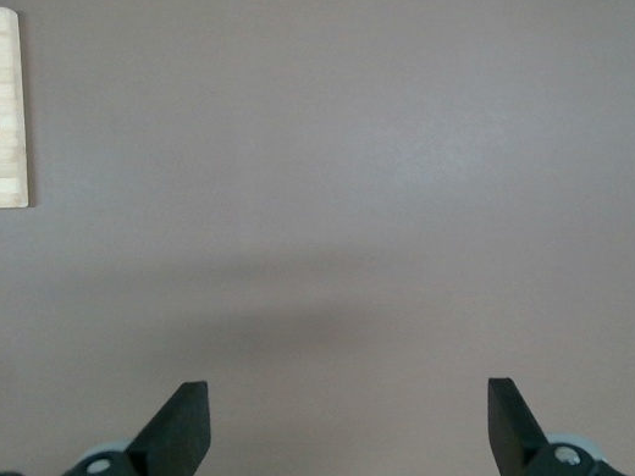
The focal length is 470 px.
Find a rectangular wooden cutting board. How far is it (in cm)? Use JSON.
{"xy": [6, 151], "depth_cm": 56.4}
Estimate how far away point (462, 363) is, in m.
0.605
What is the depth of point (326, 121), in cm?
59.0
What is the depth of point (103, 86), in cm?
58.2
